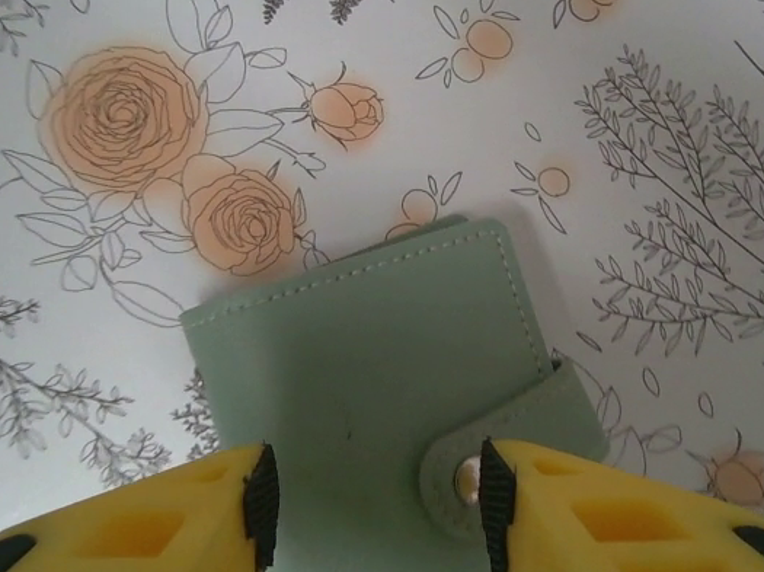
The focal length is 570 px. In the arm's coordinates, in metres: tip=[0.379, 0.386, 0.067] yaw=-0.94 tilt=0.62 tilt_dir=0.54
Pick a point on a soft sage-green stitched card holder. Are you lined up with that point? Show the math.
Soft sage-green stitched card holder: pixel (355, 354)
Going straight down, the gripper lands at: (371, 444)
Gap right in the picture ~ -0.003 m
Gap up in the picture ~ 0.018 m
Picture right, in the arm's axes = (cos(yaw), sin(yaw)) = (cos(-0.94), sin(-0.94)) = (0.590, -0.808)
Picture up, in the arm's axes = (-sin(yaw), cos(yaw)) = (0.808, 0.590)
Move = gap right * picture right + gap up * picture up = -0.003 * (0.590, -0.808) + 0.018 * (0.808, 0.590) = (0.013, 0.013) m
New position = tip + move = (0.379, 0.386) + (0.013, 0.013) = (0.392, 0.399) m
Length of the move = sqrt(0.013**2 + 0.013**2) = 0.018 m
Lined up (within 0.02 m)? 0.018 < 0.02, so yes
